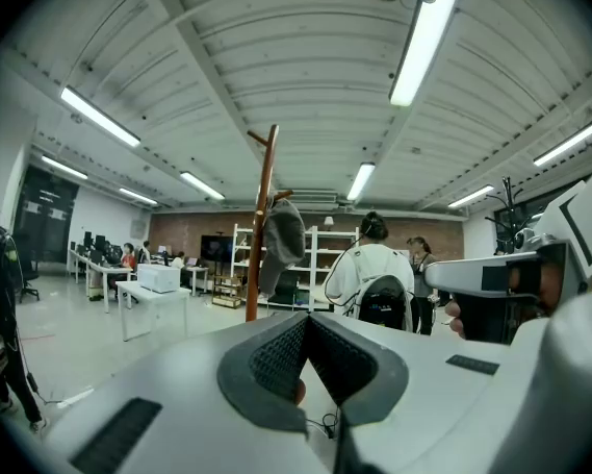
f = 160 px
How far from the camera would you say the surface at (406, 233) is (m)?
3.60 m
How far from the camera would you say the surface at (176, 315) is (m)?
2.27 m
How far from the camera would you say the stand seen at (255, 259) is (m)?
0.42 m
